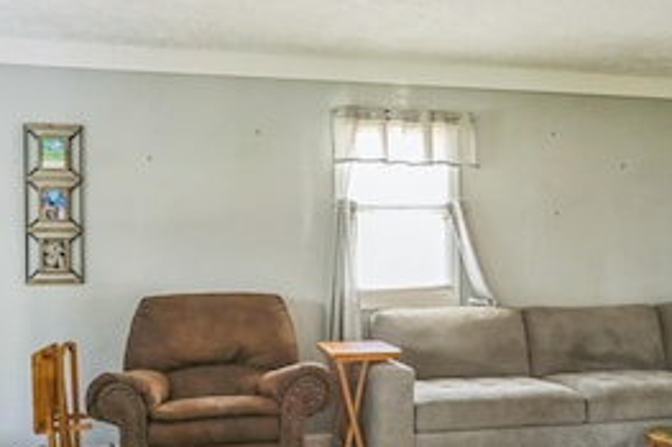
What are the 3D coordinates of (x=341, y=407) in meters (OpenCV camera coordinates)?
(0.04, 1.05, 4.41)

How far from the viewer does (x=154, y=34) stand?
441 cm

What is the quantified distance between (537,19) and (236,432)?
101 inches

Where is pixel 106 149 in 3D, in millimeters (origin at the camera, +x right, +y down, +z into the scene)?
(-1320, -425, 4650)

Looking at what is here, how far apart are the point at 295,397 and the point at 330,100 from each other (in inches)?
78.7

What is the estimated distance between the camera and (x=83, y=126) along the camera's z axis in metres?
4.63

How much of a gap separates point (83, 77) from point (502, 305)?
2.95m

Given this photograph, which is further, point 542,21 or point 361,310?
point 361,310

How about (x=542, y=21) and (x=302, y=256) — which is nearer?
(x=542, y=21)

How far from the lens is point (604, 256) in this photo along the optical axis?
17.3 ft

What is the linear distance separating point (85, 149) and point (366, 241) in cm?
176

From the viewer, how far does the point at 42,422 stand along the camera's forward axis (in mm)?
3865

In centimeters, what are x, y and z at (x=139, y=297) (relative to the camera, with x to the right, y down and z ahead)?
(-114, 44, 466)

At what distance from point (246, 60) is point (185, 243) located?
117 centimetres

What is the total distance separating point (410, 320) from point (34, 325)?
7.13ft

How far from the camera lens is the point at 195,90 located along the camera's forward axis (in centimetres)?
477

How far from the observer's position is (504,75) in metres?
5.11

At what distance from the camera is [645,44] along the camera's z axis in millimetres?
4416

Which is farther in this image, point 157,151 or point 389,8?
point 157,151

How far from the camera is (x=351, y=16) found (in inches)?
156

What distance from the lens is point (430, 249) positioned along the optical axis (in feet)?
16.7
